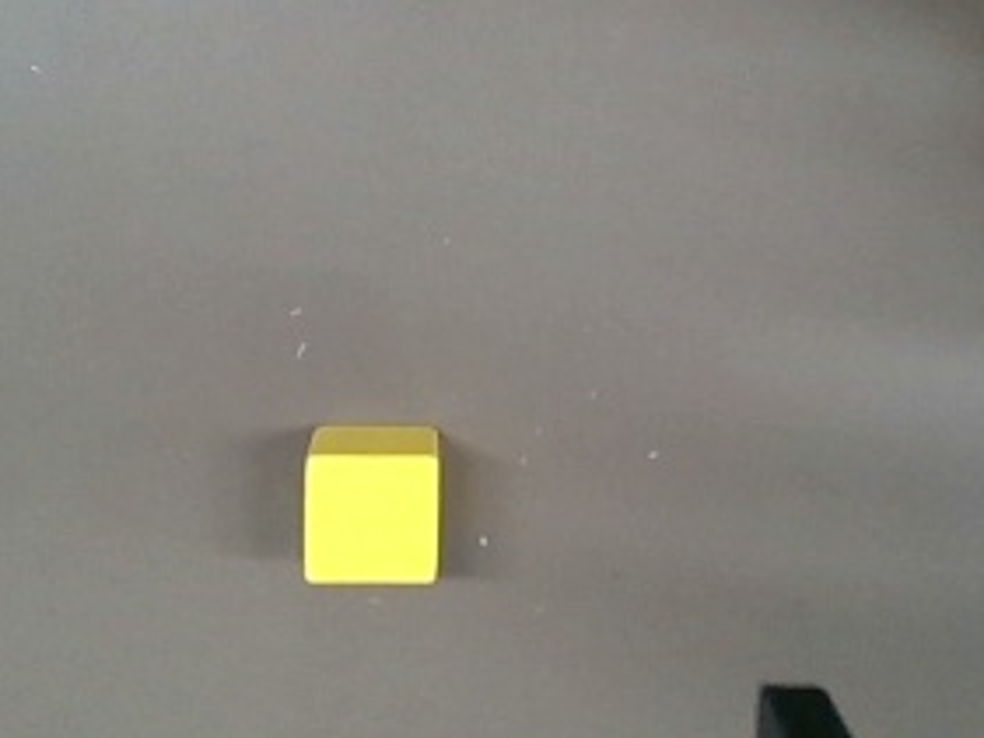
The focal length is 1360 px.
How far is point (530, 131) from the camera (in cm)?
54.1
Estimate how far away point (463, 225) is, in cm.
54.5
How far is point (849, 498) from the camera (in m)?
0.555
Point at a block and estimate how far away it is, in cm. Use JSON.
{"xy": [369, 505], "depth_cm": 50.2}
